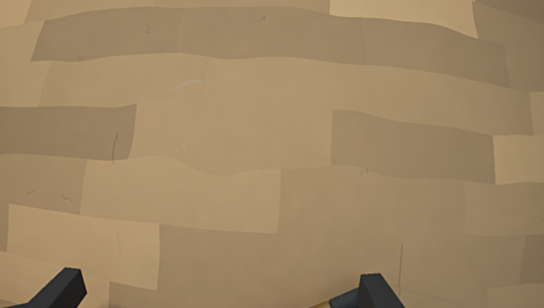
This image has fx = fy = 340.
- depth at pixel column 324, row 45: 12.7 cm
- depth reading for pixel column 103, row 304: 10.6 cm
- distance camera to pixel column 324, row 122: 12.1 cm
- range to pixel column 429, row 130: 12.1 cm
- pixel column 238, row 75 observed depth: 12.3 cm
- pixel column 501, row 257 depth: 11.2 cm
